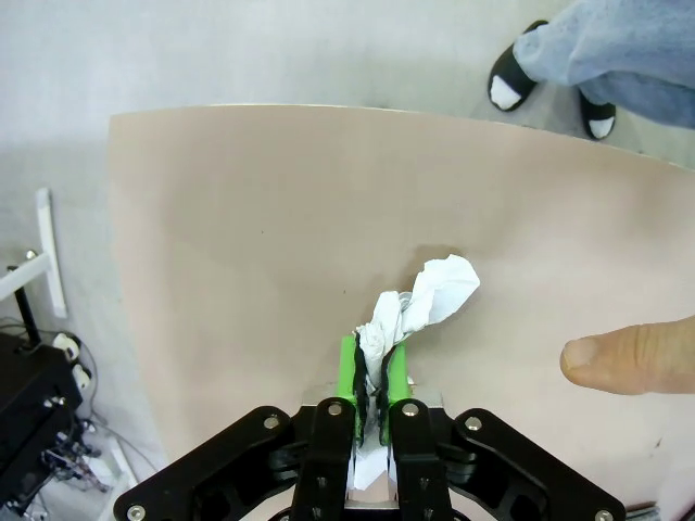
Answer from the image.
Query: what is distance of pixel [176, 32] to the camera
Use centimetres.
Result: 85.6 centimetres.
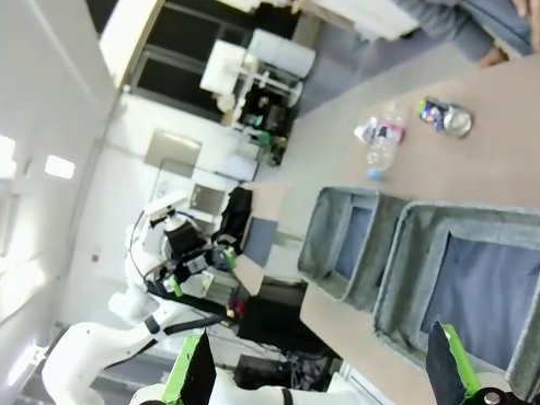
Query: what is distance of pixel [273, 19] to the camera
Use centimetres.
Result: 532.1 centimetres.
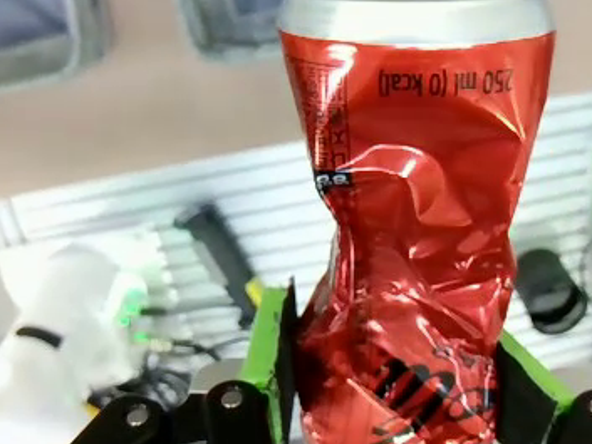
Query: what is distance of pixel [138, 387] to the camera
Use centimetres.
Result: 89.3 centimetres.
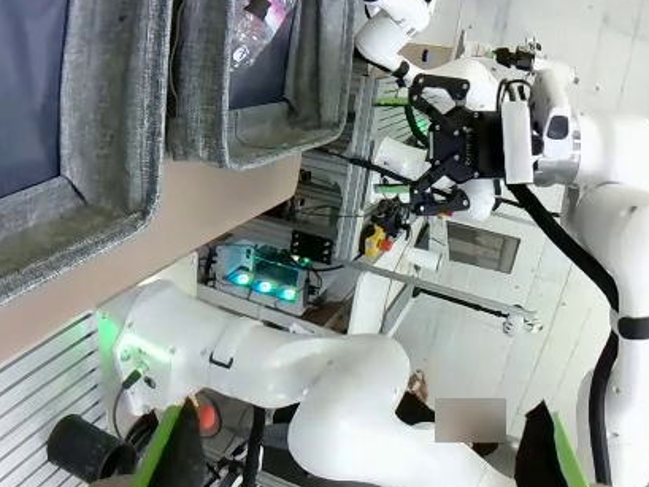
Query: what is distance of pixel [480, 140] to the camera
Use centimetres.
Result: 56.9 centimetres.
